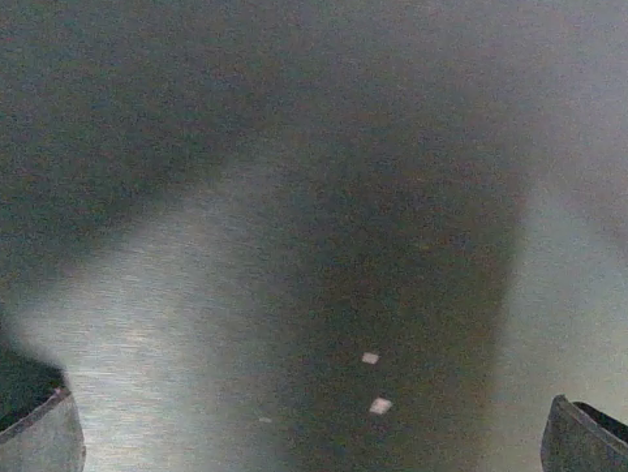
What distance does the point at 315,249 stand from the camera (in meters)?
0.116

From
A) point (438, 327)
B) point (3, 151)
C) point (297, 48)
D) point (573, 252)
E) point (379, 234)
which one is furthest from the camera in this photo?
point (573, 252)

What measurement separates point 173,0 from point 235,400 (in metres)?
0.083

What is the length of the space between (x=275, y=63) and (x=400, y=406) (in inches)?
4.01

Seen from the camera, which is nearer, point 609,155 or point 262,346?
point 262,346

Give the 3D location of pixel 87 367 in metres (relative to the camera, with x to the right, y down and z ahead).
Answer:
(-0.043, 0.025, 0.096)

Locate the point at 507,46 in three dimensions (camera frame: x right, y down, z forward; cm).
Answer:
(4.8, -4.7, 12.8)

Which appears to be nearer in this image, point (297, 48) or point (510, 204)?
point (297, 48)

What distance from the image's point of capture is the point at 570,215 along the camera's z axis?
164 millimetres

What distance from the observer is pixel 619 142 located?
16.6 cm

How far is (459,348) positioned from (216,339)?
80mm

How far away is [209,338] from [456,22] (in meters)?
0.090

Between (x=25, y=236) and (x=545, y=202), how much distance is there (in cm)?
13.9

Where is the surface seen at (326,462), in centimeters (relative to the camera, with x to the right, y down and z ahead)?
(0.3, 6.2, 13.9)

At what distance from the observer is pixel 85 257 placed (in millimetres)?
90

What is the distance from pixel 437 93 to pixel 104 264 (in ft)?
0.271

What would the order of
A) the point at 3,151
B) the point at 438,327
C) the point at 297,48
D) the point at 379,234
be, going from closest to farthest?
1. the point at 3,151
2. the point at 297,48
3. the point at 379,234
4. the point at 438,327

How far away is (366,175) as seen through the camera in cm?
11.8

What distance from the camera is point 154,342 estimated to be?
0.102 metres

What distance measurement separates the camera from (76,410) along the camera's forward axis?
9.4 cm

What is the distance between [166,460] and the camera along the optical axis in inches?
4.39

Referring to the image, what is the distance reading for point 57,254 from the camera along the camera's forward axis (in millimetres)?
88

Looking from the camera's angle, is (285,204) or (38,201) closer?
(38,201)
